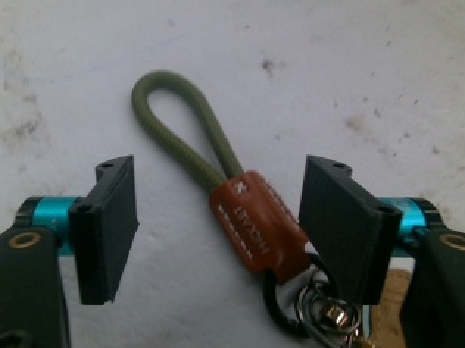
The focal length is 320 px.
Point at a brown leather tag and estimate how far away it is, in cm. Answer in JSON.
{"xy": [264, 231], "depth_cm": 10.8}
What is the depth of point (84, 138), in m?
0.133
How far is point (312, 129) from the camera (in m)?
0.145
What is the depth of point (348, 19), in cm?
18.7
